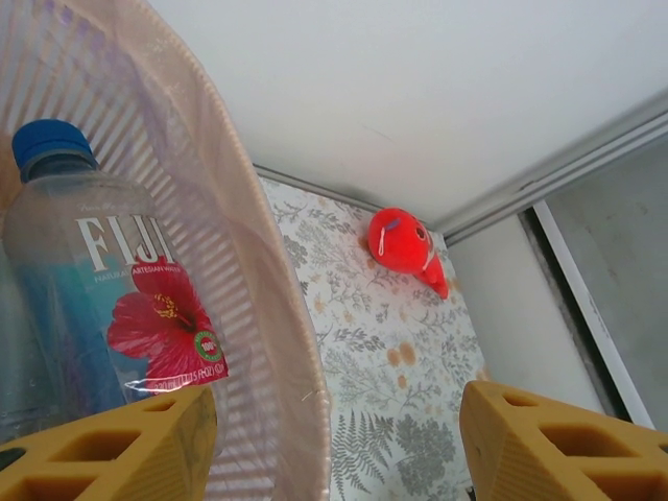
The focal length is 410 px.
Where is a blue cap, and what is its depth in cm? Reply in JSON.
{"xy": [45, 136], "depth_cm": 17.6}
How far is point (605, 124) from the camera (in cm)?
79.0
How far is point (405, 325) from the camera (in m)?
0.712
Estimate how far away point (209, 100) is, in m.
0.169
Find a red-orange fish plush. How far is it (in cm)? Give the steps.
Location: (400, 242)
Edges: (401, 273), (425, 229)
Size in pixels = √((425 - 401)² + (273 - 229)²) = 50 px
Physical size ≈ 8.4 cm
Distance = focal length · physical size / size in pixels = 410 · 8.4 / 50 = 68.9 cm
